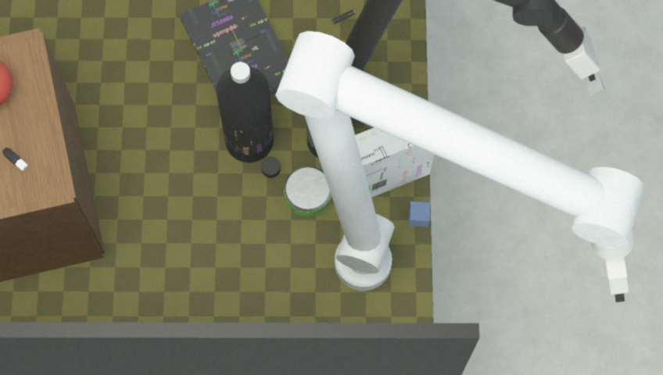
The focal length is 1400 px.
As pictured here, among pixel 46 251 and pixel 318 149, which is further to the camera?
pixel 46 251

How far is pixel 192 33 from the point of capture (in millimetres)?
2574

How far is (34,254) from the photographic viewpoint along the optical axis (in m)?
2.34

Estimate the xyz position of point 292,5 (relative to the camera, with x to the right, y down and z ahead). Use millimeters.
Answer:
(-72, -340, 2614)

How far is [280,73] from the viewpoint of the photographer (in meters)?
2.55

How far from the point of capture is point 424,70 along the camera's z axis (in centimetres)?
257.3

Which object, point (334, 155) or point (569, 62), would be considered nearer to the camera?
point (334, 155)

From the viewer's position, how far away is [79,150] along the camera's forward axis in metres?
2.42

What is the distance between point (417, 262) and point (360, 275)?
0.11 m

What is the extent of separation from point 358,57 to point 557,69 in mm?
1092

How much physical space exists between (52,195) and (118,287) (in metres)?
0.33

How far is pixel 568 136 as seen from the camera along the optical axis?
323.2cm

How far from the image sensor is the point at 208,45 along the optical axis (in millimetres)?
2566

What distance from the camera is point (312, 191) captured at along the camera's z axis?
2.46 meters

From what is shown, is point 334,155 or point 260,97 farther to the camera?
point 260,97

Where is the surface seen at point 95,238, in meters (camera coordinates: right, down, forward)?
(-0.399, 0.087, 2.366)

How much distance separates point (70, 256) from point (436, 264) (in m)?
1.00
